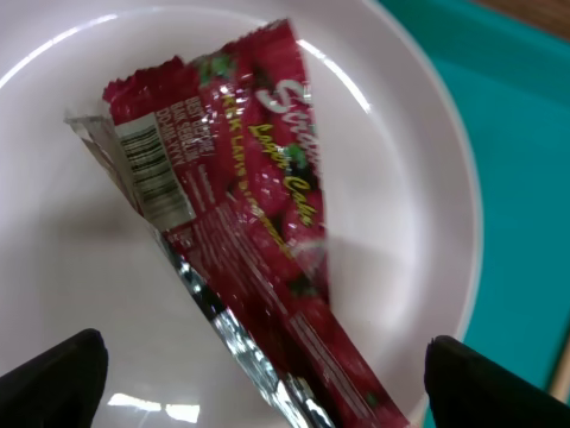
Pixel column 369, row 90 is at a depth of 13.4 cm.
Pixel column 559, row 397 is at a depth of 17.4 cm.
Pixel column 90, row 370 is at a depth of 8.6 cm.
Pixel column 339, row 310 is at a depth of 14.8 cm.
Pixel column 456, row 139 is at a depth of 13.2 cm.
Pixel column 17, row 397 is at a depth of 6.1 cm.
